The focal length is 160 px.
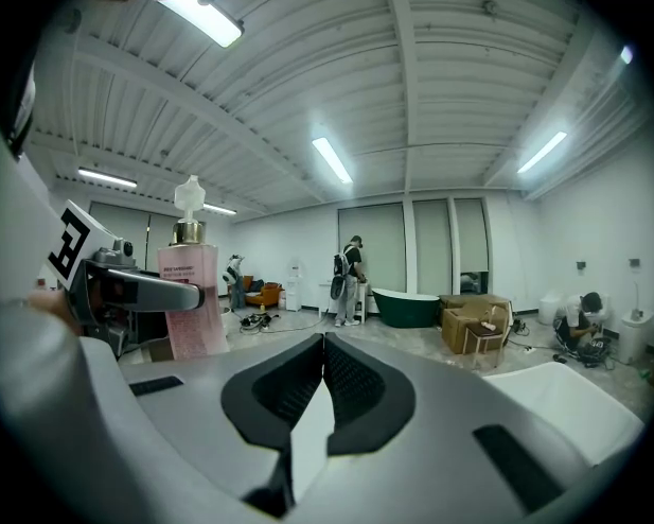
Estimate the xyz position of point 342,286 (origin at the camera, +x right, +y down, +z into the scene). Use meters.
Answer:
(0.285, 0.449, 2.843)

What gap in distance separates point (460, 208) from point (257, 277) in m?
5.703

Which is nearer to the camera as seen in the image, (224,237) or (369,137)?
(369,137)

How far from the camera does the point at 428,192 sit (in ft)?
9.648

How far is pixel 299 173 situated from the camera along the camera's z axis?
2.624 m

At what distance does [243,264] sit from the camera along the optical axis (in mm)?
5038

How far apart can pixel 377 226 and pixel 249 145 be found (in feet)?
9.620

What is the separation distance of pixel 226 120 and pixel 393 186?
10.345 ft

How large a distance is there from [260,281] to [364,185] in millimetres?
3893

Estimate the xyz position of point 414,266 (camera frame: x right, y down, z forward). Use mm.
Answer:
(1838, 110, 3094)

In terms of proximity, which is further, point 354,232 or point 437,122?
point 354,232

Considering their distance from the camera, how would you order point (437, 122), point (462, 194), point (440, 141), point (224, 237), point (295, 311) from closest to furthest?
point (437, 122)
point (440, 141)
point (462, 194)
point (295, 311)
point (224, 237)

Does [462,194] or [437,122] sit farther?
[462,194]

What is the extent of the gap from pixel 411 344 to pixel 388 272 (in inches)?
67.23

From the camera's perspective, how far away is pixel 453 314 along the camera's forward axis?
5.947 ft

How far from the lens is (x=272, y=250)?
4.533 meters

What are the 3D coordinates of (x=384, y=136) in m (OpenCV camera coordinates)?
(0.789, -1.714, 1.762)

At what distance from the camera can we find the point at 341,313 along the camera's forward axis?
9.741 feet

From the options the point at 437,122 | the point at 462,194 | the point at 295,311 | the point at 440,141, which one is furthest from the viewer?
the point at 295,311

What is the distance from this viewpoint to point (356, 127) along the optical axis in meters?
1.645

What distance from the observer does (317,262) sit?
4.001 metres

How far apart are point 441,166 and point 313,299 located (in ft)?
13.195

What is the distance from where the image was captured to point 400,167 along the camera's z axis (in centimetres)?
247.5
